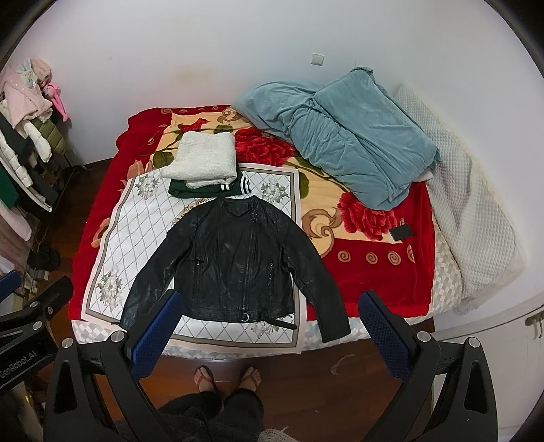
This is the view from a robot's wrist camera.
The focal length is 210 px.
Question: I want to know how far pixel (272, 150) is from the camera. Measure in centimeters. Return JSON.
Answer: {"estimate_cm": 114.0}

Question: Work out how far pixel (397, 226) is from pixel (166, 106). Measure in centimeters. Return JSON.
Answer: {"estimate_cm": 182.2}

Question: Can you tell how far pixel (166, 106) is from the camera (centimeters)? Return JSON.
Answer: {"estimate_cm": 128.5}

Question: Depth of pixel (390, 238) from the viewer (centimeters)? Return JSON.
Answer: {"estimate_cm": 93.9}

